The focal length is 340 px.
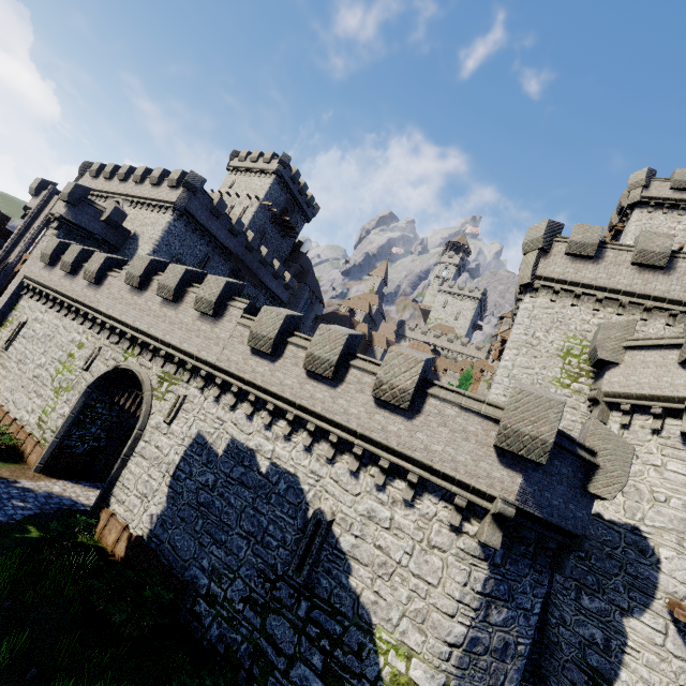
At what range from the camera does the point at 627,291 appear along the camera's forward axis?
17328mm

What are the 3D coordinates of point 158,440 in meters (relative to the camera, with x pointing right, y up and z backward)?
(-8.22, -4.31, -15.24)

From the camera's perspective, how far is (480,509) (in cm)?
1012

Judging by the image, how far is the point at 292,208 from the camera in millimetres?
53594

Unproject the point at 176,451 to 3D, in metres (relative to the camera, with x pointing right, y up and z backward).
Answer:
(-7.13, -4.65, -14.66)

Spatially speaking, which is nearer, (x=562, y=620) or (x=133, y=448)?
(x=562, y=620)

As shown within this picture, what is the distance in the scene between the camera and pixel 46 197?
33.0 metres

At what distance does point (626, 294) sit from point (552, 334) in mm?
3925

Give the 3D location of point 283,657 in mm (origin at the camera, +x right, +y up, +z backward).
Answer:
(-1820, -9623, -10492)

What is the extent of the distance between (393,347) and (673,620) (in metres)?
12.1

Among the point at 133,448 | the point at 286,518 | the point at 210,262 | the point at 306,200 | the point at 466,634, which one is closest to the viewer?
the point at 466,634

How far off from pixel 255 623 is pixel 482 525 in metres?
7.96

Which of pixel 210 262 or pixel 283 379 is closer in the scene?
pixel 283 379

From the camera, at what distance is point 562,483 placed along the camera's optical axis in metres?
10.2

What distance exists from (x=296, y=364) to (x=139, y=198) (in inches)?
1277

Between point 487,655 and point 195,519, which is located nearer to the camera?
point 487,655

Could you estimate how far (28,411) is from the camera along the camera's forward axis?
1923cm

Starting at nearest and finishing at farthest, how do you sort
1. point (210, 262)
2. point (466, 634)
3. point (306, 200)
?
point (466, 634)
point (210, 262)
point (306, 200)

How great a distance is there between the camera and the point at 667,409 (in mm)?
12977

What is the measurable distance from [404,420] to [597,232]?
1610 cm

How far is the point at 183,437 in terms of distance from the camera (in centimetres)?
1480

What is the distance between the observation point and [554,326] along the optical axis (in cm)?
1830

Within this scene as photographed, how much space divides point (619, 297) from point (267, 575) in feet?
66.7
